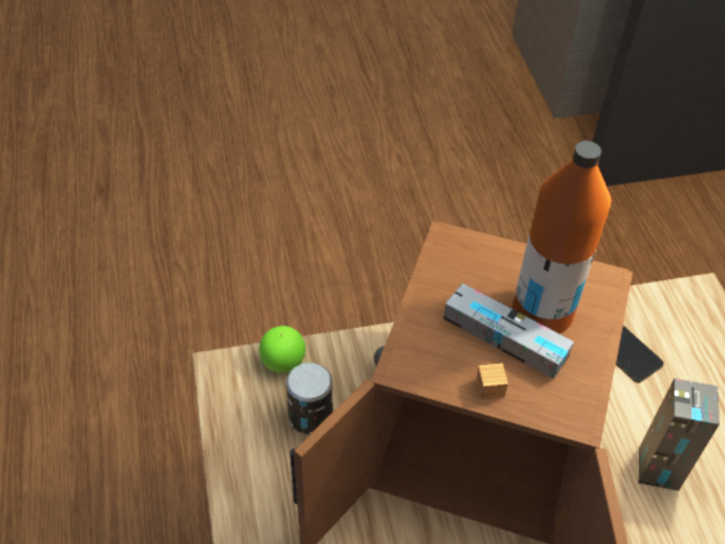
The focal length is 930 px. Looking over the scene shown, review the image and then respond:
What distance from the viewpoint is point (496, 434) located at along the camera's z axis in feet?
5.037

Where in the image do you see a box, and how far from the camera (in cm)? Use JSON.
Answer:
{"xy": [508, 331], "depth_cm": 126.5}

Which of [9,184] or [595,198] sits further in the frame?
[9,184]

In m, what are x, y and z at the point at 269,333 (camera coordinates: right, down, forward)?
(-0.159, 0.105, 1.588)

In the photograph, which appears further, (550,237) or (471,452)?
(471,452)

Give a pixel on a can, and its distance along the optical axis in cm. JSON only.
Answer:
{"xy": [309, 396], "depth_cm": 146.0}

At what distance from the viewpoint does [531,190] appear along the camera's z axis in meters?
2.823

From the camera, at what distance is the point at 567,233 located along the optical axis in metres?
1.145

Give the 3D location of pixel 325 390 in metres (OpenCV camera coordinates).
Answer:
(-0.058, 0.187, 1.468)

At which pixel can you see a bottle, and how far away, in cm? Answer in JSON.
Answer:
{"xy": [563, 241], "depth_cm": 115.7}

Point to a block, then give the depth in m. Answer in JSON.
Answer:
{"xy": [491, 381], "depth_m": 1.217}

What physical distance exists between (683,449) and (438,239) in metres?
0.482

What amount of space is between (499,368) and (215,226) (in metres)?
1.610

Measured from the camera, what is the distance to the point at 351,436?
1285 mm

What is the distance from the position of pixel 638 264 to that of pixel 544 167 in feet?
1.460

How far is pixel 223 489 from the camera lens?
58.04 inches

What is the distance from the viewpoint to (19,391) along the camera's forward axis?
2.326 m

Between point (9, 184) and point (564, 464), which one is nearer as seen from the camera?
point (564, 464)

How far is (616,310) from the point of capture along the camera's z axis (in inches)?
52.67

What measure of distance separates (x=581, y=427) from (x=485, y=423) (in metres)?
0.348

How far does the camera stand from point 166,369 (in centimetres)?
237.8
